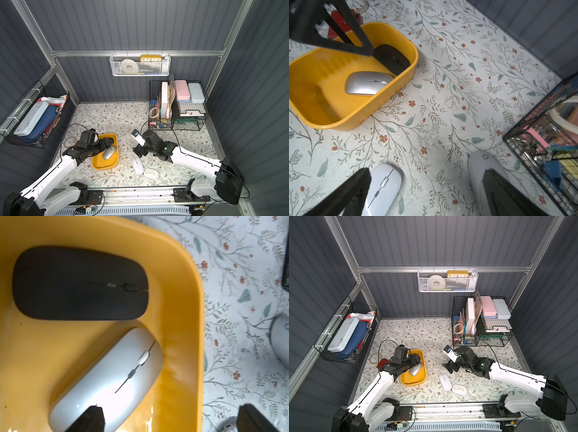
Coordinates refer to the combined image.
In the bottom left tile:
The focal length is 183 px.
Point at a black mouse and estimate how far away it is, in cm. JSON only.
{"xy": [76, 283], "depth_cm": 14.8}
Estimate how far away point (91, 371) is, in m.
0.148
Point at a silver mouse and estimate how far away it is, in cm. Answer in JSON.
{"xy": [110, 381], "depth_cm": 15.5}
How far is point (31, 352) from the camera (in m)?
0.149
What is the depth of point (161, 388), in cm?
19.7
